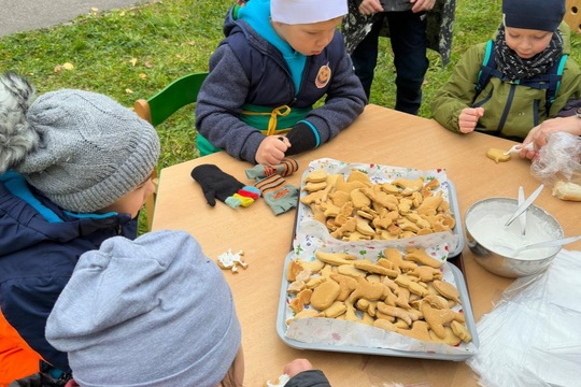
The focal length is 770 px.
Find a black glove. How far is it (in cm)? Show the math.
Pixel: (215, 183)
Edge pixels: (192, 170), (234, 194)
Size in pixels = sqrt((234 - 192)**2 + (194 - 170)**2) = 48 px
Actual size ~ 10.7 cm
Distance = focal length * actual size / size in pixels = 770 * 10.7 / 48 = 171.6 cm
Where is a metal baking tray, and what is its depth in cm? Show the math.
Pixel: (378, 350)
Edge pixels: (277, 323), (475, 327)
Size in pixels = sqrt((475 - 277)**2 + (327 - 323)**2) = 198 px
Actual size ~ 36.7 cm
Distance = focal length * actual size / size in pixels = 770 * 36.7 / 198 = 142.7 cm
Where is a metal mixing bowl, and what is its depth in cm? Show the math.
Pixel: (498, 237)
Edge pixels: (464, 221), (557, 253)
Size in pixels = sqrt((557 - 464)**2 + (253 - 221)**2) = 98 px
Actual size ~ 19.7 cm
Distance = focal length * actual size / size in pixels = 770 * 19.7 / 98 = 154.8 cm
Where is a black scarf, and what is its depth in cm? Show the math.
Pixel: (522, 65)
Edge pixels: (496, 59), (562, 54)
Size in pixels = sqrt((562 - 496)**2 + (59 - 54)**2) = 66 px
Actual size ~ 16.7 cm
Distance = focal length * actual size / size in pixels = 770 * 16.7 / 66 = 194.8 cm
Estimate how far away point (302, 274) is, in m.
1.47
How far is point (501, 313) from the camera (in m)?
1.45
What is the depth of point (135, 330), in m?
1.13
